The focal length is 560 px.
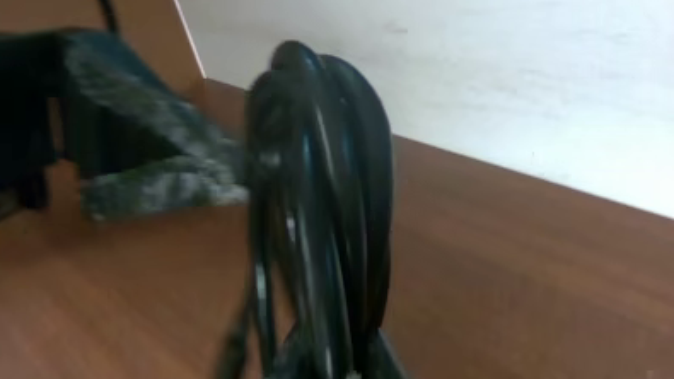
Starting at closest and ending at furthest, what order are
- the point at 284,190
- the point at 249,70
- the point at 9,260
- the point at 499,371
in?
the point at 284,190, the point at 499,371, the point at 9,260, the point at 249,70

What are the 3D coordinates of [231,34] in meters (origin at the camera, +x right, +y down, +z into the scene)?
(-0.188, -0.275, 0.976)

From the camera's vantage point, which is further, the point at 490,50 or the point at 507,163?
the point at 507,163

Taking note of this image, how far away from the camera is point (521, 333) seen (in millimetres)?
521

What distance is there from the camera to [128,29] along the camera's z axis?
99.1 centimetres

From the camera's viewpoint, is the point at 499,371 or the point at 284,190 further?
the point at 499,371

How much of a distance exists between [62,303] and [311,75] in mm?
688

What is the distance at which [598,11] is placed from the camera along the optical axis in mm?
516

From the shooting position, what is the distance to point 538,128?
64.3 centimetres

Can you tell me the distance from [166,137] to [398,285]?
45.6 centimetres

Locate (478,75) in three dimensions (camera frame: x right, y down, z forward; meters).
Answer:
(0.171, -0.137, 0.658)

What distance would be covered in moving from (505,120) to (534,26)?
13.0cm

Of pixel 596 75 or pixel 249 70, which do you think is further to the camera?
pixel 249 70

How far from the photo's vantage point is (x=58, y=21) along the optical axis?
903 millimetres

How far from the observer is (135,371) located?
581mm

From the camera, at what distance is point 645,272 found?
54.5 centimetres

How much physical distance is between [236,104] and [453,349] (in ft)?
2.091

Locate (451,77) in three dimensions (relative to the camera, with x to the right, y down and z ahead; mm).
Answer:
(144, -141, 689)

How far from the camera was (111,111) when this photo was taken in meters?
0.181

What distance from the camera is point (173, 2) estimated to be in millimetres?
1040

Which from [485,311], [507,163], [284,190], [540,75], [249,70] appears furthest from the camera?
[249,70]

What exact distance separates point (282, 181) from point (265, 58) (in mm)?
890

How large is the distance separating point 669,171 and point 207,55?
82.5 centimetres
